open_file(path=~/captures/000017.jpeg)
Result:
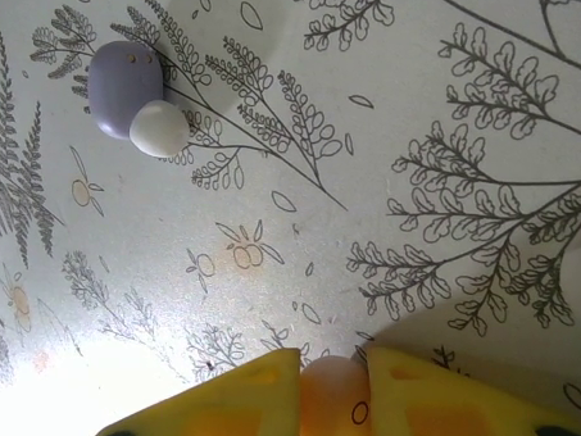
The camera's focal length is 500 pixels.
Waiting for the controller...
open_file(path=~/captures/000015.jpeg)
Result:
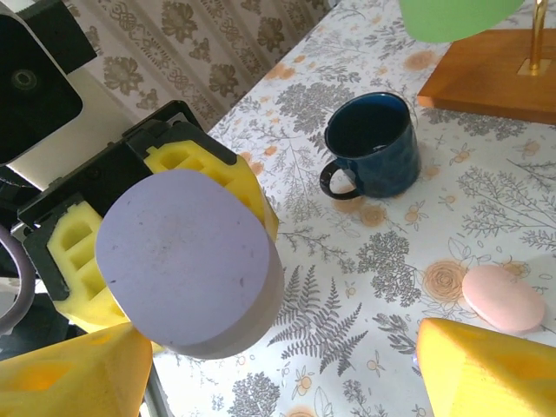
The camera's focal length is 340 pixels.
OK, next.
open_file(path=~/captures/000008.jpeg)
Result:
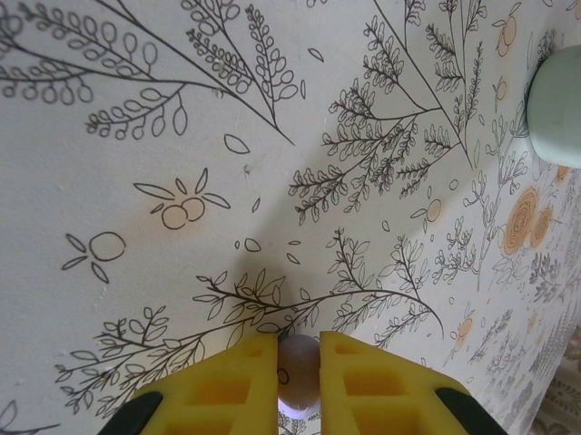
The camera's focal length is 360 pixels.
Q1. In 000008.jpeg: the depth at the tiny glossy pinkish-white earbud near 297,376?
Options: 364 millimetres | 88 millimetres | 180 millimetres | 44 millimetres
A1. 88 millimetres

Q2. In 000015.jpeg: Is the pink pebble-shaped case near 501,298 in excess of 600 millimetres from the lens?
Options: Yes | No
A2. No

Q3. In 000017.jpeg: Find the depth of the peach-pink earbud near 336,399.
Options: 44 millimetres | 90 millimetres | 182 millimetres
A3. 90 millimetres

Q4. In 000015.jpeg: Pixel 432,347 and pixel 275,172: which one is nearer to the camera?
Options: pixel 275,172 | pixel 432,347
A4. pixel 432,347

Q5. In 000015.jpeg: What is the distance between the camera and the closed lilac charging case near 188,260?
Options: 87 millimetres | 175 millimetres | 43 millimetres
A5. 87 millimetres

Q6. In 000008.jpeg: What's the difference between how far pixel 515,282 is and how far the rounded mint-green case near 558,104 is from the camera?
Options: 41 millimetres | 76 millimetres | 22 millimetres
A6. 76 millimetres

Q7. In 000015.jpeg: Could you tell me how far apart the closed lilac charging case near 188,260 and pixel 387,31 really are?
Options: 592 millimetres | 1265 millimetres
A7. 592 millimetres

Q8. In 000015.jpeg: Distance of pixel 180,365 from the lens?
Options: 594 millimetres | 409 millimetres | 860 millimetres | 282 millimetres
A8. 409 millimetres

